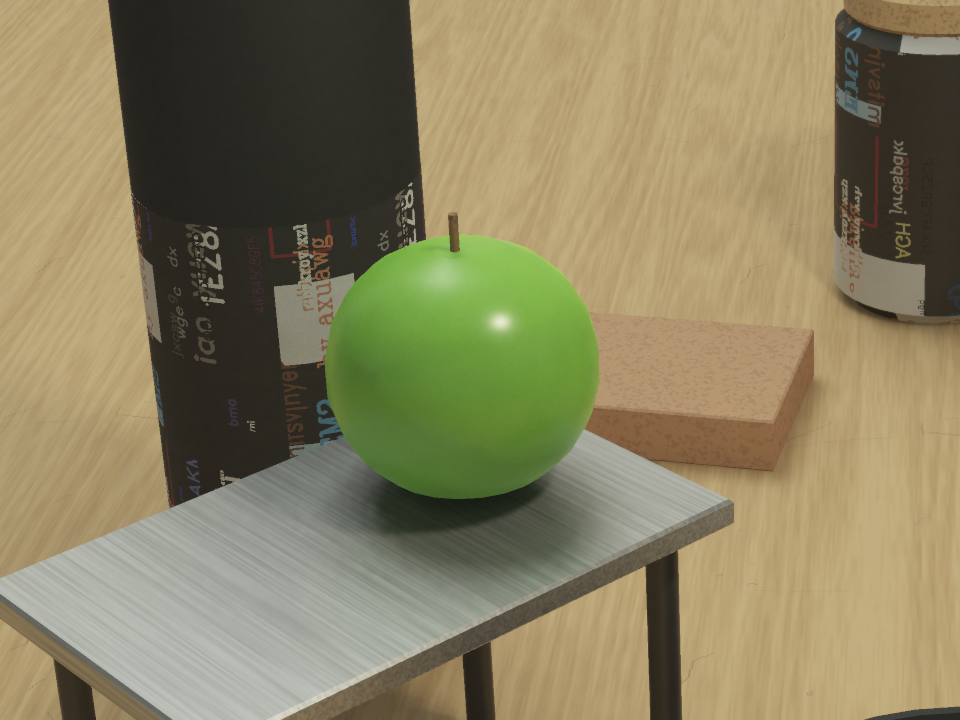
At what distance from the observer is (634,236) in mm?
1122

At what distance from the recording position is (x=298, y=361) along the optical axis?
2.514 ft

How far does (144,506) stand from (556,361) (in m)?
0.308

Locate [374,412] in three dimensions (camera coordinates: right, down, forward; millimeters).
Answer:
(-27, 13, 656)

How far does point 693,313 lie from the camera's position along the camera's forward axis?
1.047 metres

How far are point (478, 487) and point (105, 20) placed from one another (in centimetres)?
83.0

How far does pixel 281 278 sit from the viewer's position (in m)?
0.754

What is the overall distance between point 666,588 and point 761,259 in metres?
0.429

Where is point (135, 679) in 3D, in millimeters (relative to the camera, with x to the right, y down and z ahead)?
(-82, 76, 615)

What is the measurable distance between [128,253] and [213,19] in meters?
0.424

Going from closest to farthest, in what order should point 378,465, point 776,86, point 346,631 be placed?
point 346,631
point 378,465
point 776,86

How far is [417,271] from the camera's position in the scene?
661 mm

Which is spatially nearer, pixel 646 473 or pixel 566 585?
pixel 566 585

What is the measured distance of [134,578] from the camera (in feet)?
2.158

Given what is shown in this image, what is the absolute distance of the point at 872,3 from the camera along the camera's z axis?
981 millimetres

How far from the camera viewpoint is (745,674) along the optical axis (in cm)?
80.5

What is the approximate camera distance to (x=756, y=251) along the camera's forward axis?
3.610ft

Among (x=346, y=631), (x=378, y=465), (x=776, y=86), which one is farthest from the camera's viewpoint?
(x=776, y=86)

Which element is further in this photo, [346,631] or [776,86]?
[776,86]

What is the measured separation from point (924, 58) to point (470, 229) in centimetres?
24.4

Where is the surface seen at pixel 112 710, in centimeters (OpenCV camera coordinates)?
(-11.4, 10.9, 80.7)

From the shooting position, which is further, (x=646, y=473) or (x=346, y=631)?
(x=646, y=473)
